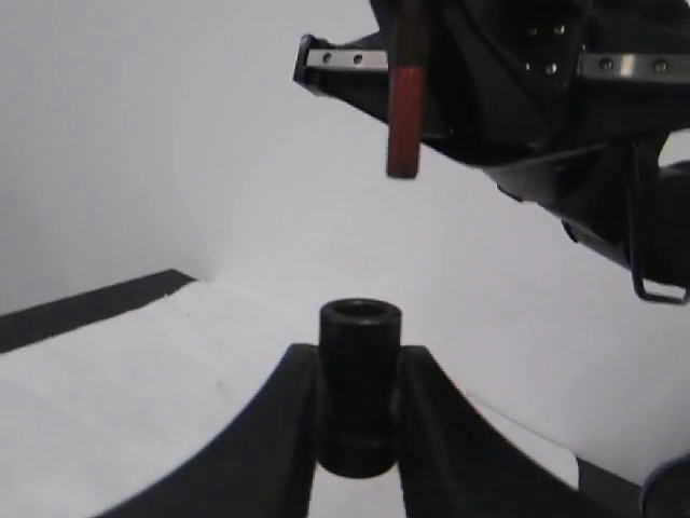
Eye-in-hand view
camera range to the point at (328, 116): 68 cm.
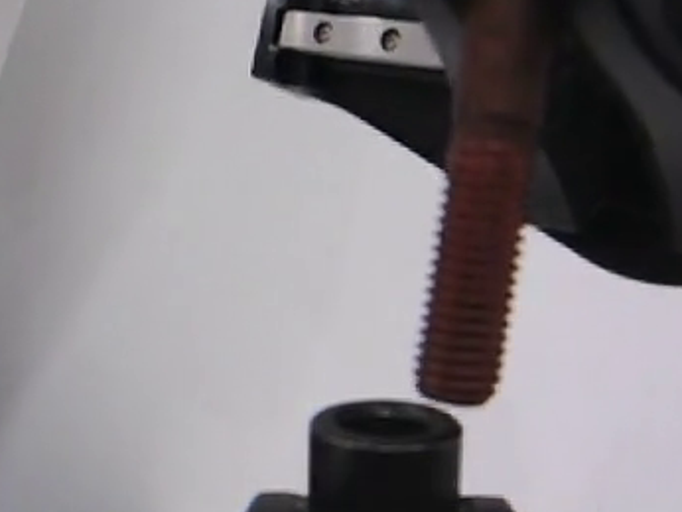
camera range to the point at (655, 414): 62 cm.
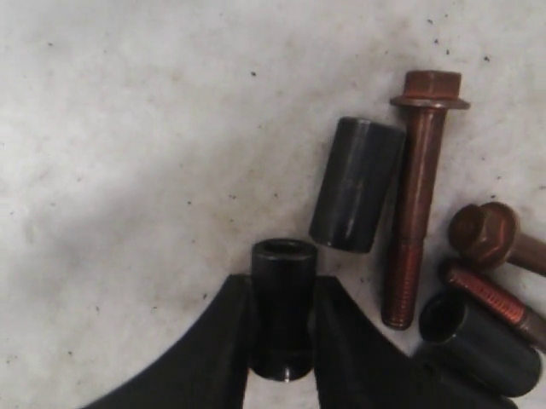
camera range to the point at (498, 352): 12 cm.
